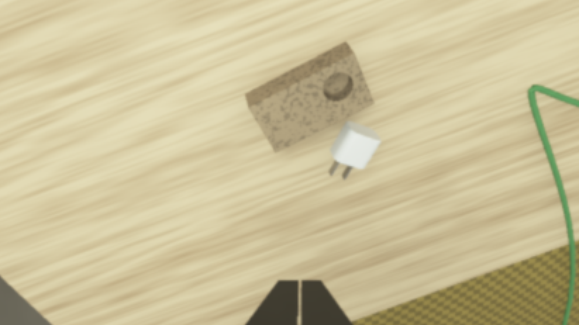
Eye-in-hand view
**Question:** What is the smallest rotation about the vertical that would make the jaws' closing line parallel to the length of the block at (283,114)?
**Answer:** 25 deg

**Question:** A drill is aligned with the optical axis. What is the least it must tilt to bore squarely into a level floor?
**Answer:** 36 deg

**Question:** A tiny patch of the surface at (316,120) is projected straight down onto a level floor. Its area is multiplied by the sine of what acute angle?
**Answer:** 90 deg

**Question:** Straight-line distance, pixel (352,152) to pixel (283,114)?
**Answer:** 7 cm

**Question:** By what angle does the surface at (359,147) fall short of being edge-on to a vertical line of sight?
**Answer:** 89 deg

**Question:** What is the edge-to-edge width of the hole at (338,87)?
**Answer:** 2 cm

